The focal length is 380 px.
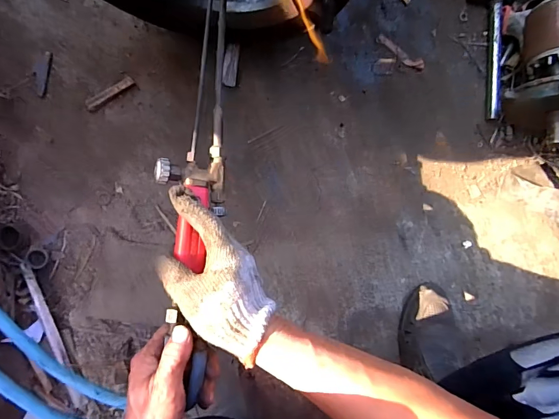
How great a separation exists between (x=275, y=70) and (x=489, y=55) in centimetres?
41.2

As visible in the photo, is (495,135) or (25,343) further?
(495,135)

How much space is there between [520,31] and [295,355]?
0.715 meters

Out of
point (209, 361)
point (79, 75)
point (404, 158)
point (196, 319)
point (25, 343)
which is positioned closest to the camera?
point (196, 319)

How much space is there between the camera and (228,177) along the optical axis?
0.668m

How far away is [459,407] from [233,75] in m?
0.571

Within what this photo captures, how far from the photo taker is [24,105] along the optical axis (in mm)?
616

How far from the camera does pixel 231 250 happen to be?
36.4 centimetres

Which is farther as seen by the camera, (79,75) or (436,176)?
(436,176)

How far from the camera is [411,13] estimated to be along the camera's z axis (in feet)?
2.337

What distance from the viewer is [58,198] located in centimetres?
62.7

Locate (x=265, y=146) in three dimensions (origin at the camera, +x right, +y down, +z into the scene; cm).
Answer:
(-2.4, -11.0, 66.6)

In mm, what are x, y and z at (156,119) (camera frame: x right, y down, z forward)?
(-206, -152, 644)

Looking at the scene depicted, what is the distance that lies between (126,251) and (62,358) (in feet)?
0.605

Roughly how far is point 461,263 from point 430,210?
109mm

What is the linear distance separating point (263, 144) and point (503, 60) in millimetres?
494

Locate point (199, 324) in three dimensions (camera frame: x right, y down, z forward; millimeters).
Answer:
(-72, 105, 348)

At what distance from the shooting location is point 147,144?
64.3 cm

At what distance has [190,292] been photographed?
1.150 ft

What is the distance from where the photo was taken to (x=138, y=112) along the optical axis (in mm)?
640

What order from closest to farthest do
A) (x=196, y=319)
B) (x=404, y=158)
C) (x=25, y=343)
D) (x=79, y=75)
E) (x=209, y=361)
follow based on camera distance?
(x=196, y=319)
(x=209, y=361)
(x=25, y=343)
(x=79, y=75)
(x=404, y=158)

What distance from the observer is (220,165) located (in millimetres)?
422

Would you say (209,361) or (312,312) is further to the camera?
(312,312)
